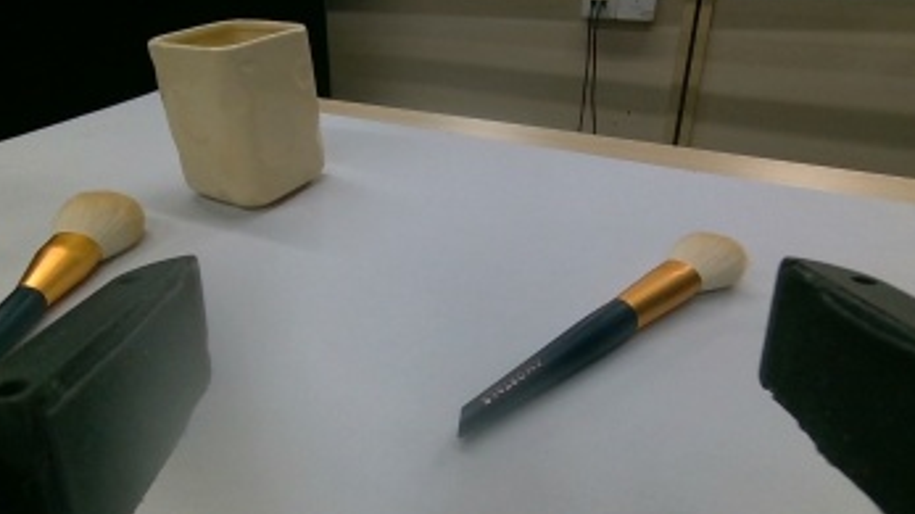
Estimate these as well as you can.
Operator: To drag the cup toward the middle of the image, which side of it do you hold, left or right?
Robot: Right
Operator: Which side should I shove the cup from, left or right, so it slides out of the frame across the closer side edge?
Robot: Right
